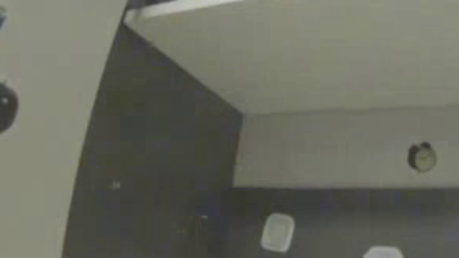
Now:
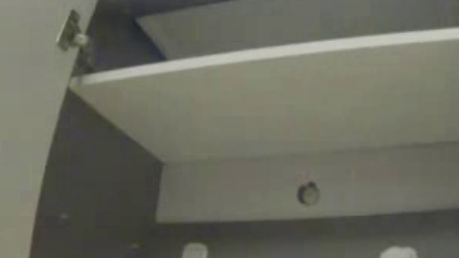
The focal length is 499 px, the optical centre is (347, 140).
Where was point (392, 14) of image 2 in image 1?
out of view
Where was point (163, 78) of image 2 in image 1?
[242, 9]
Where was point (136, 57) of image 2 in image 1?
out of view
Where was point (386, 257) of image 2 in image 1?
out of view
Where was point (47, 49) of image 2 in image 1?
out of view
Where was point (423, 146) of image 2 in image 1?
out of view
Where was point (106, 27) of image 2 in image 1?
out of view
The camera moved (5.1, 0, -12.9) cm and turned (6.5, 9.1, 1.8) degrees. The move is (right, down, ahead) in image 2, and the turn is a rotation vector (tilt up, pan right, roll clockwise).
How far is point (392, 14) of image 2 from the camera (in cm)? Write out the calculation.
Same point in image 1: out of view, so can't triangulate
Depth ≈ 66.9 cm
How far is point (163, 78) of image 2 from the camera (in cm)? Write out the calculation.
Same point in image 1: (242, 9)
Lens distortion: too large to triangulate
Depth ≈ 53.5 cm
